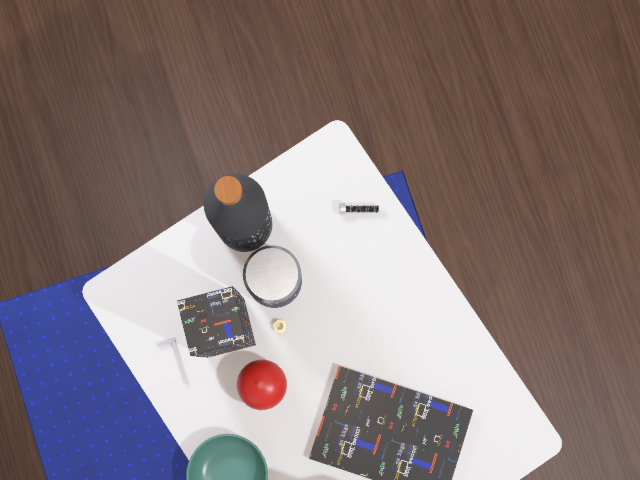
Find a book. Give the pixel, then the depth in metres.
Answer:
[389, 430], 1.497 metres

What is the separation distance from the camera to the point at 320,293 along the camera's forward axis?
1.530 meters

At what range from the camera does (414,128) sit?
95.63 inches

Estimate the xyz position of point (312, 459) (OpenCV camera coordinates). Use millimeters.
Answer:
(-10, 290, 1493)

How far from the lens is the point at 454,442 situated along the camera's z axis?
1496 mm

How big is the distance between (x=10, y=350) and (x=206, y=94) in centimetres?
103.8

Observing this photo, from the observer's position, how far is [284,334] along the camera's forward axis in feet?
4.999

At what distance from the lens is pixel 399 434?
1496mm

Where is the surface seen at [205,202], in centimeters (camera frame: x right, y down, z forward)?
(-13.7, -4.5, 134.9)

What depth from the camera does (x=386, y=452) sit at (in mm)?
1494

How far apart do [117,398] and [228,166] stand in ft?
3.209

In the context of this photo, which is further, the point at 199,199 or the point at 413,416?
the point at 199,199

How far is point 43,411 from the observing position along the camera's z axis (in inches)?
59.56

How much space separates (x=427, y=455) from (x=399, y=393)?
0.089m

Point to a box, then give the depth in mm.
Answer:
[216,323], 1307 mm

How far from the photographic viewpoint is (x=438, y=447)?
1495 millimetres

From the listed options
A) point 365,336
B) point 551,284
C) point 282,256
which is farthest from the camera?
point 551,284

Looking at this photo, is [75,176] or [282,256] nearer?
[282,256]

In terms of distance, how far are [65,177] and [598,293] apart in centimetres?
116.0
